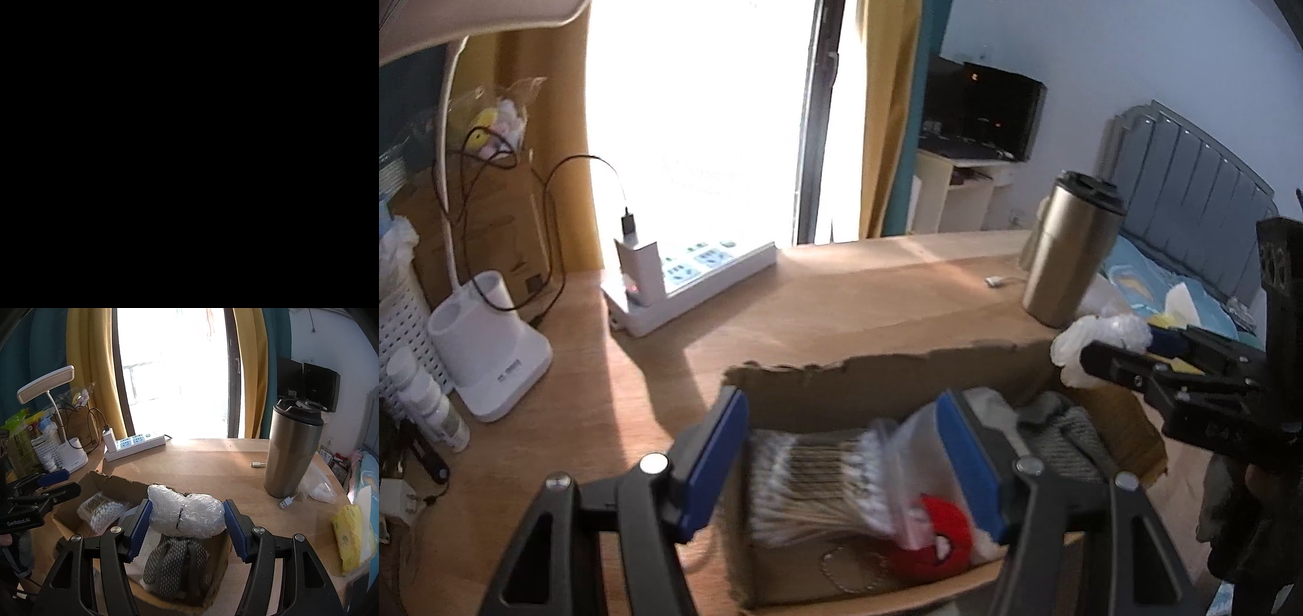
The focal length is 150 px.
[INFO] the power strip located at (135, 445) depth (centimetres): 40
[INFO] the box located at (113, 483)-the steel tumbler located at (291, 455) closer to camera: steel tumbler
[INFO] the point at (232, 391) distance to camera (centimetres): 100
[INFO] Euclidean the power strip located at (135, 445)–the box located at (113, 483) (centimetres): 19
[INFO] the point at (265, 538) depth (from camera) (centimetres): 6
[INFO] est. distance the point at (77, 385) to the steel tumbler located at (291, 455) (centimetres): 70
